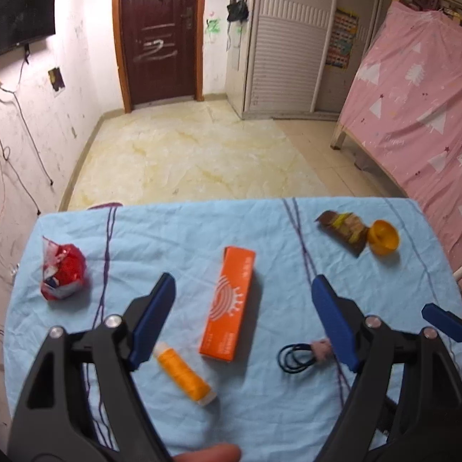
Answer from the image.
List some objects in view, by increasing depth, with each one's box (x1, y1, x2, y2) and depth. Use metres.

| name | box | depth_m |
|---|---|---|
| orange thread spool | [153, 342, 216, 406] | 0.118 |
| orange box | [199, 246, 256, 361] | 0.137 |
| black hair tie | [277, 343, 317, 374] | 0.143 |
| yellow cup | [367, 220, 399, 256] | 0.221 |
| brown snack packet | [316, 211, 368, 257] | 0.222 |

